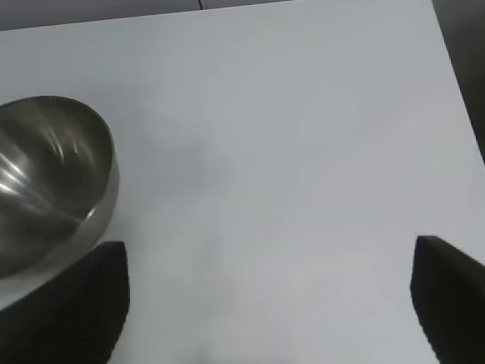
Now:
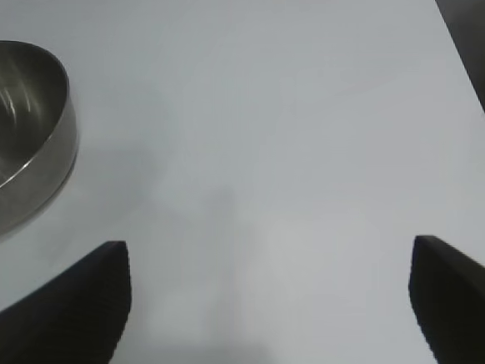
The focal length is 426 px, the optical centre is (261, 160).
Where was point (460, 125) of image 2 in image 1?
[453, 160]
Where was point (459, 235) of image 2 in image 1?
hidden
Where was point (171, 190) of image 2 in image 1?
[200, 225]
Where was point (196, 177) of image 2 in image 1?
[221, 212]
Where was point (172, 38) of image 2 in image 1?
[193, 72]
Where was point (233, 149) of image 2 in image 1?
[252, 184]
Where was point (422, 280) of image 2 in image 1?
on the gripper
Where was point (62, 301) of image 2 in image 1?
on the gripper
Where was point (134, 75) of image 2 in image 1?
[162, 111]
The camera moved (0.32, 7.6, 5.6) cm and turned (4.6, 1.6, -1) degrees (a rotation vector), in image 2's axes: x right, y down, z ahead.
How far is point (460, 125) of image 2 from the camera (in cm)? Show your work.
Match in image 1: (453, 160)
Lens distortion: small
Without the rotation = (453, 160) rotated by (-4.6, -1.6, 1) degrees = (439, 197)
Parallax in y = 197 - 125 = 72 px
Pixels from centre = 197 - 160 = 37 px
Depth = (focal length * move down - pixels from centre * move ahead) / parallax = (426 * 7.6 - 37 * 5.6) / 72 = (3237.6 - 207.2) / 72 = 3030.4 / 72 = 42.1 cm
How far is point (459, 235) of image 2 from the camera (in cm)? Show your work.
Match in image 1: hidden, so can't triangulate
Estimated depth ~ 34.8 cm
